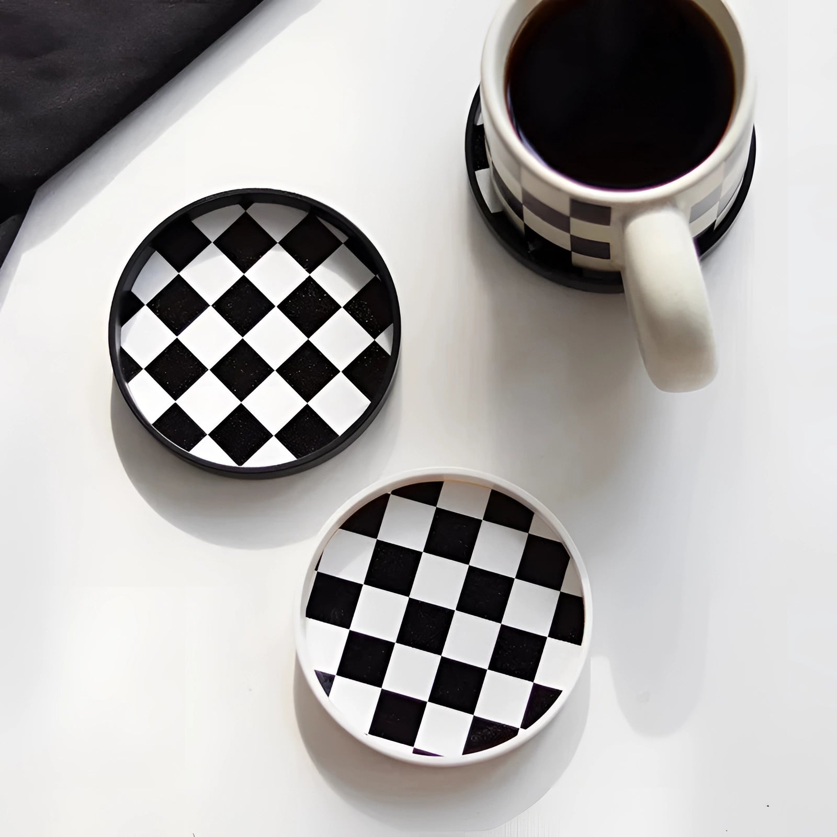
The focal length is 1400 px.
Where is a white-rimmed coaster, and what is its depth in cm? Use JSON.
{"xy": [444, 617], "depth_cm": 47.5}
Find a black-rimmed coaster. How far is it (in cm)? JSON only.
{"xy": [255, 332], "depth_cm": 48.4}
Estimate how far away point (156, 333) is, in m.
0.483
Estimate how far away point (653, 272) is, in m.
0.393
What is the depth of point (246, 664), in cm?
48.4
